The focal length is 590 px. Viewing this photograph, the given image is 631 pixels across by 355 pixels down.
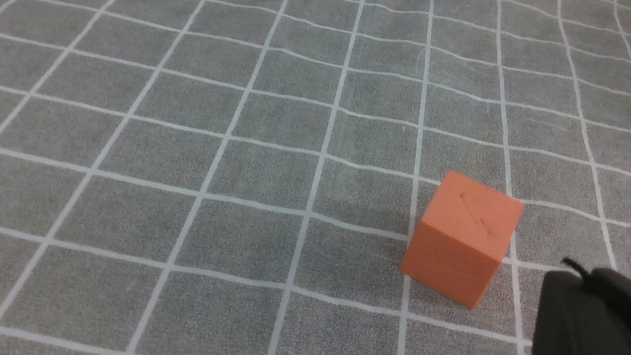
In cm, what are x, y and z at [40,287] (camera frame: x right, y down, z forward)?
(-10.3, 4.1, 23.0)

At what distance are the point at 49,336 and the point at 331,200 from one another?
125mm

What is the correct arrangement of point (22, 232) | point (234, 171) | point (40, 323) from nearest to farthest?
point (40, 323) → point (22, 232) → point (234, 171)

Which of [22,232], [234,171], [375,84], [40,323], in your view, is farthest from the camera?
[375,84]

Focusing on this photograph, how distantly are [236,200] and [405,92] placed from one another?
126 mm

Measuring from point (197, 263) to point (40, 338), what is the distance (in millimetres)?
60

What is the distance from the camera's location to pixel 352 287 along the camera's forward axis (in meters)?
0.245

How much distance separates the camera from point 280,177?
281 mm

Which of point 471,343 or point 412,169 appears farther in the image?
point 412,169

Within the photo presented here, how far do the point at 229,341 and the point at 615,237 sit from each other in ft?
0.634

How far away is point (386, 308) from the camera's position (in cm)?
24.0

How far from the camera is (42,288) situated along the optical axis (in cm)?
23.0

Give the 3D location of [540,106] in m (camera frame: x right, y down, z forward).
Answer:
(0.135, -0.043, 0.347)

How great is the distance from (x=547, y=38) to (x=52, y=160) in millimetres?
318

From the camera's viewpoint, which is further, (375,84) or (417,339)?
(375,84)

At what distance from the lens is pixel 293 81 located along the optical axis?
1.088ft

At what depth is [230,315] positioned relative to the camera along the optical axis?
0.755 ft

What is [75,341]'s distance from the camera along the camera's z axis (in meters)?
0.217

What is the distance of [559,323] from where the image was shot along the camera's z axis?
9.9 centimetres

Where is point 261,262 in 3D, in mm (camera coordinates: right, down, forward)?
(-22, 35, 248)

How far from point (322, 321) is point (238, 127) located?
4.51 inches

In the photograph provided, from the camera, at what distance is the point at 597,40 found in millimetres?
408
